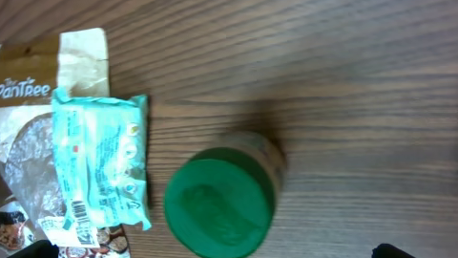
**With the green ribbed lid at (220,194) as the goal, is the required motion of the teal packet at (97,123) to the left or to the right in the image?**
right

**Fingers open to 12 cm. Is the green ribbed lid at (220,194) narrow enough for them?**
yes

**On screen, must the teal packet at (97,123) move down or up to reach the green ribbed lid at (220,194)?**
down

